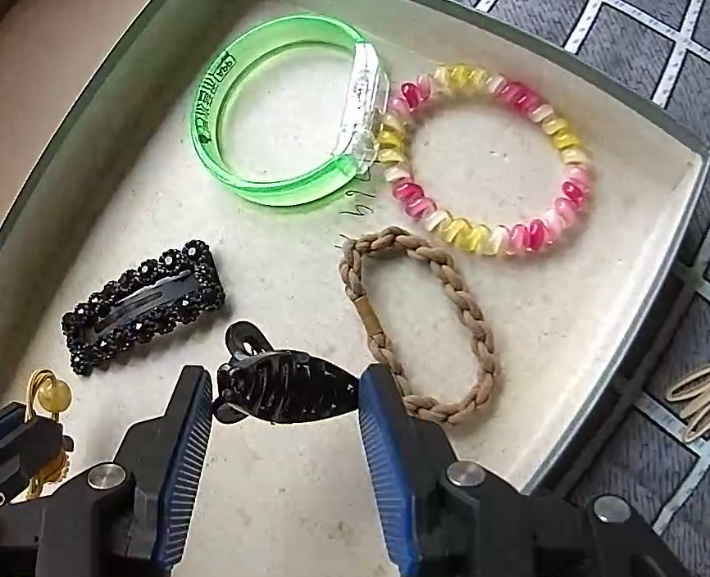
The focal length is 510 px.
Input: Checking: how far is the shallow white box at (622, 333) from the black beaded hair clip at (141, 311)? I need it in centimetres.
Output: 16.0 cm
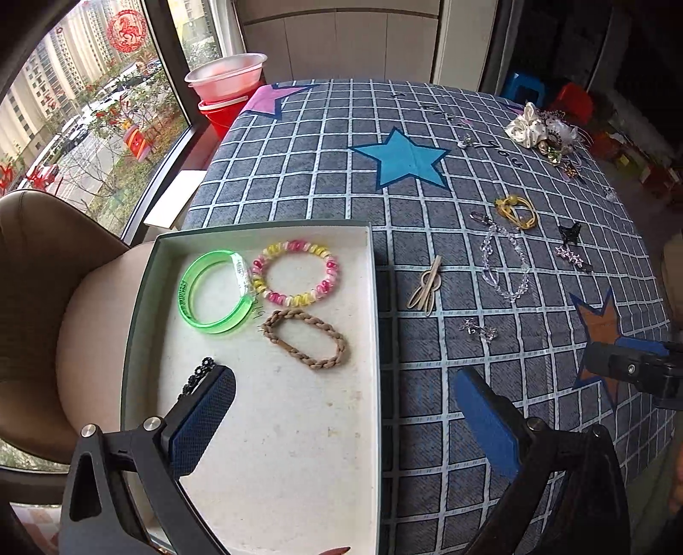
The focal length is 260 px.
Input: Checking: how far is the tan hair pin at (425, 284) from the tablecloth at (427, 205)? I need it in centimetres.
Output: 9.4 cm
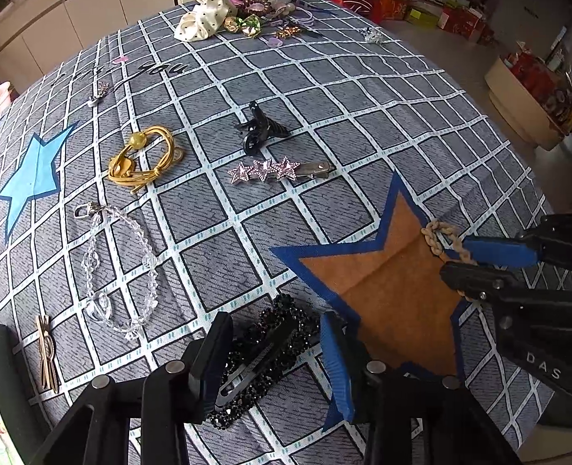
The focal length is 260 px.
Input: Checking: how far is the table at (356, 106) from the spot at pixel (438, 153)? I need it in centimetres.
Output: 8.0 cm
